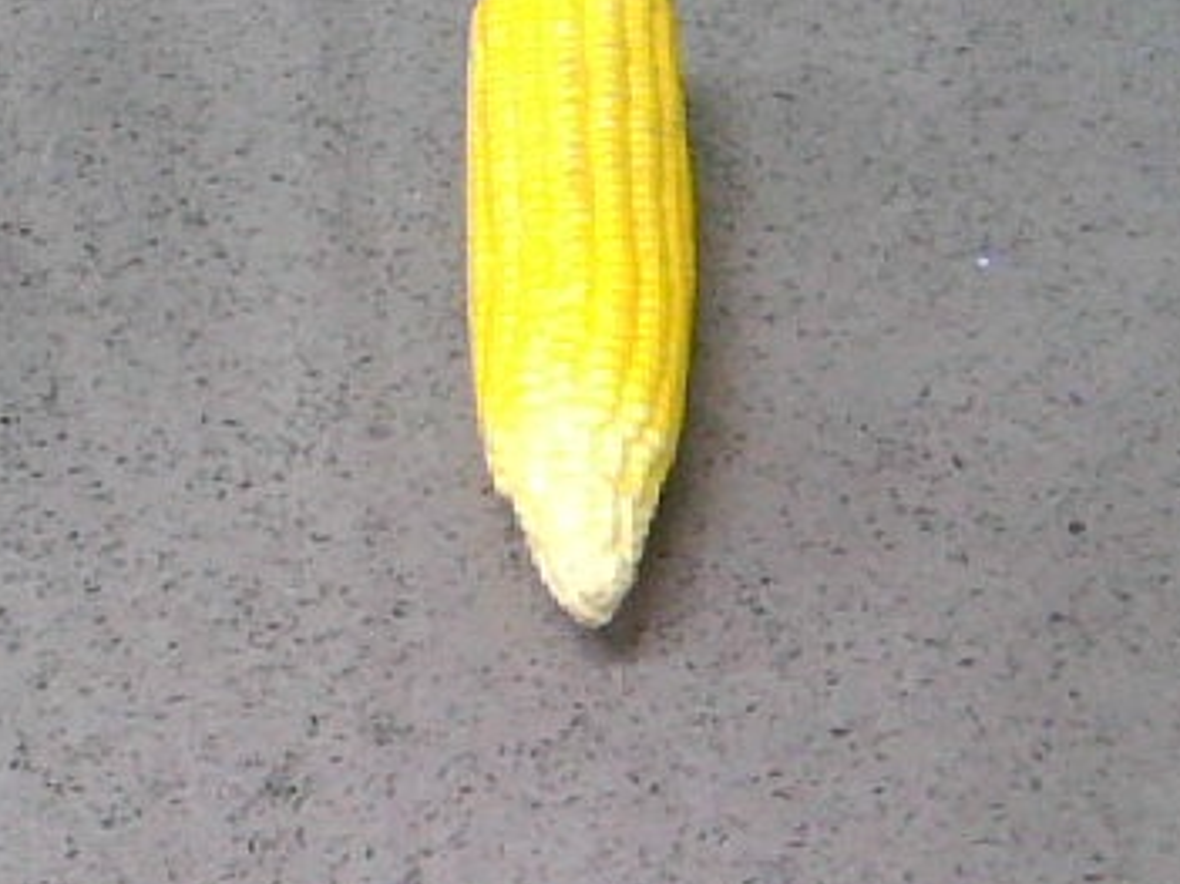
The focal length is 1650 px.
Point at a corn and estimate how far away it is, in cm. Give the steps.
Location: (579, 213)
Opposite edges: (468, 275), (694, 275)
Apparent size = 694 - 468 = 226 px
Actual size ≈ 4.5 cm
Depth = focal length * actual size / apparent size = 1650 * 4.5 / 226 = 32.9 cm
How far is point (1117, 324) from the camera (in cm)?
37.0
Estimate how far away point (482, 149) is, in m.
0.353
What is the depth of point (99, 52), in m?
0.439
